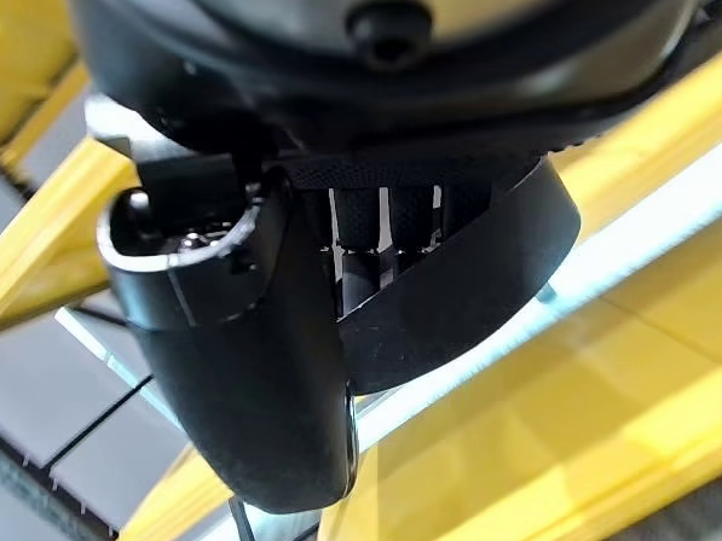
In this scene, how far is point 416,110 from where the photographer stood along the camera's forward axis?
5.2cm

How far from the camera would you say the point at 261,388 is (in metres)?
0.065

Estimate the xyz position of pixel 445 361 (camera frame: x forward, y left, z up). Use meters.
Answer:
(0.104, -0.024, -0.026)

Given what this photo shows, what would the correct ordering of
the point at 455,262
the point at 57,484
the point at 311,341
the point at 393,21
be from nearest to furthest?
the point at 393,21, the point at 311,341, the point at 455,262, the point at 57,484

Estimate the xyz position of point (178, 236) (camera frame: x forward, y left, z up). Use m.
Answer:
(0.060, 0.030, 0.006)

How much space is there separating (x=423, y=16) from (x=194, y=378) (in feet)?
0.206

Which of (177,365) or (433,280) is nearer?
(177,365)

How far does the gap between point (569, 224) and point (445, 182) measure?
57mm

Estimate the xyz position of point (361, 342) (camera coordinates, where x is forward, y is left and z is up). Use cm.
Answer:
(9.9, 0.0, -2.0)

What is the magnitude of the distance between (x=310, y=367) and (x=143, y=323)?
28 mm

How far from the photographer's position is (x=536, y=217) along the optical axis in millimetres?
100

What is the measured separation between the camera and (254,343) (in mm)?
60

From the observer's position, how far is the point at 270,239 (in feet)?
0.184

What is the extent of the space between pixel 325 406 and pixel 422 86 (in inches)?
2.37

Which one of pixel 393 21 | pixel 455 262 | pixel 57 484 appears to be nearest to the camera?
pixel 393 21

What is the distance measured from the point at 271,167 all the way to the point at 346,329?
0.164 ft

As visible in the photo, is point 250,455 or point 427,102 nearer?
point 427,102

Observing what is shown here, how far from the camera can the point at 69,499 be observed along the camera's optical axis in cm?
57.5

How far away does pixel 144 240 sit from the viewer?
0.059m

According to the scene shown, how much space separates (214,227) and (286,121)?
0.021 meters

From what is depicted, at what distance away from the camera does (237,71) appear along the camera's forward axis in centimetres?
4.9

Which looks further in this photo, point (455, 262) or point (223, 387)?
point (455, 262)

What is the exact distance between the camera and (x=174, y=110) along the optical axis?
0.055m
